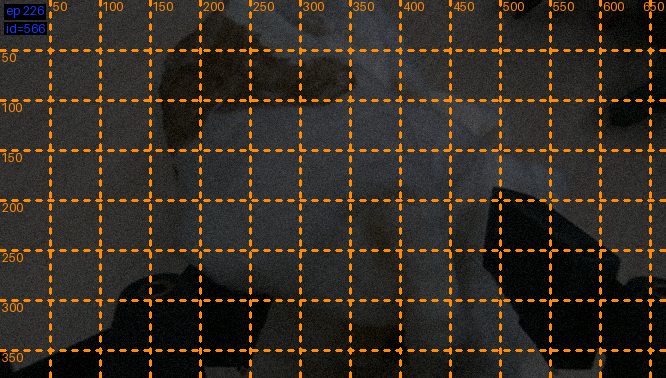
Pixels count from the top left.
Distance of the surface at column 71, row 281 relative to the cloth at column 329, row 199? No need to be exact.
117 mm
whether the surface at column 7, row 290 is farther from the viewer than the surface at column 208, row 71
Yes
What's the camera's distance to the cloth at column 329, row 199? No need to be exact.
74 mm
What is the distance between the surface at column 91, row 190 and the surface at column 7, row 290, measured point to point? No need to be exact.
43 mm
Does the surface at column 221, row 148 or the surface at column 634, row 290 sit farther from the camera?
The surface at column 221, row 148
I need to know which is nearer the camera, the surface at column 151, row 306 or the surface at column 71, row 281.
The surface at column 151, row 306
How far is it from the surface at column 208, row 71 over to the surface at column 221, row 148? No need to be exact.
22 mm
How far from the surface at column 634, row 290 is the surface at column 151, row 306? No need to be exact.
79 mm
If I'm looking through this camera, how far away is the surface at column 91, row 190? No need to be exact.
158 mm
